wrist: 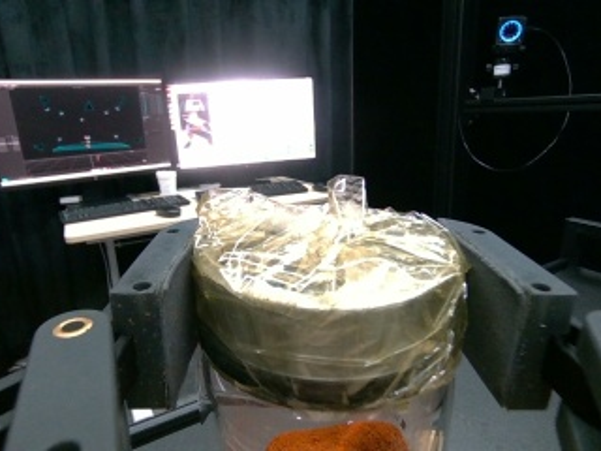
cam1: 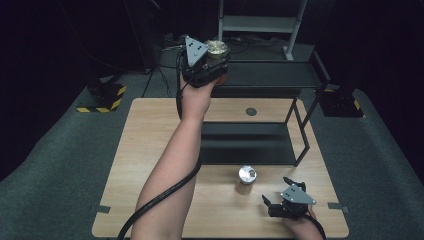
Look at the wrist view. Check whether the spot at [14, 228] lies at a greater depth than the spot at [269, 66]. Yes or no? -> No.
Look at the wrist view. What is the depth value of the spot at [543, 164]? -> About 4 feet.
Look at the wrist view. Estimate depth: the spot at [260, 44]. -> About 7 feet.
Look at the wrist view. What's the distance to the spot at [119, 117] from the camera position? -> About 6 feet.
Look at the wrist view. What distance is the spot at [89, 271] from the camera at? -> About 6 feet.
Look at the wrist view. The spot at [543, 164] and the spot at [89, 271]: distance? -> About 6 feet.
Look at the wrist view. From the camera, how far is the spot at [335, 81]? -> About 7 feet.
